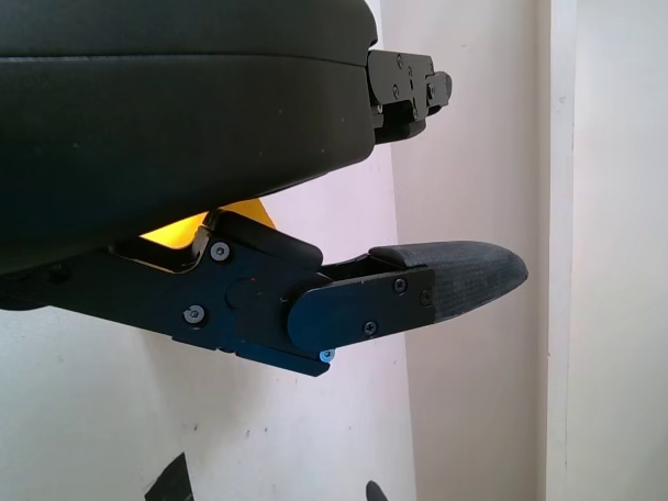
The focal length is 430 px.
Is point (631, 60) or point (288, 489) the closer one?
point (288, 489)

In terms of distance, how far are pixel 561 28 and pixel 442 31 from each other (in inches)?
4.60

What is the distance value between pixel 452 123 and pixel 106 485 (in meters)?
0.45

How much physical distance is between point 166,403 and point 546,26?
0.47 meters

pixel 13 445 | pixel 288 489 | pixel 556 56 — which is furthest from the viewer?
pixel 556 56

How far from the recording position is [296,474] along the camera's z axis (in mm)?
310

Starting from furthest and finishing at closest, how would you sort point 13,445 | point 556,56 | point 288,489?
point 556,56 → point 288,489 → point 13,445

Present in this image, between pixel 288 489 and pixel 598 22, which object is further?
pixel 598 22

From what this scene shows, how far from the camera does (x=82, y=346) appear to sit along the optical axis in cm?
16.3

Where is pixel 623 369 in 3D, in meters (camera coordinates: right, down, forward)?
(0.361, 0.149, 0.529)

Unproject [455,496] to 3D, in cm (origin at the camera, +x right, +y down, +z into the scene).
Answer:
(17.2, 34.8, 60.5)

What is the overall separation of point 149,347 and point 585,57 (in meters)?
0.51

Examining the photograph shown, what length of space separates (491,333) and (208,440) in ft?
1.32

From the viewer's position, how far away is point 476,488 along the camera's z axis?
594mm

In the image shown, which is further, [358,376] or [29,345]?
[358,376]

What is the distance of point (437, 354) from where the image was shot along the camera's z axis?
55.7 cm

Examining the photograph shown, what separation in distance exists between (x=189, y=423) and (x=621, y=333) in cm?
52.0

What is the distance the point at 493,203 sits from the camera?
49.0 centimetres

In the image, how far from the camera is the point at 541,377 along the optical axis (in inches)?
20.20

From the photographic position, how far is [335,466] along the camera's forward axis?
0.37 meters

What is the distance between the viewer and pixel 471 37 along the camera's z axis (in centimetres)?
45.4

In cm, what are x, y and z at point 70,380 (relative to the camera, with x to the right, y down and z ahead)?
(-9.7, 4.8, 15.9)

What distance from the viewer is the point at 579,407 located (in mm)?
551
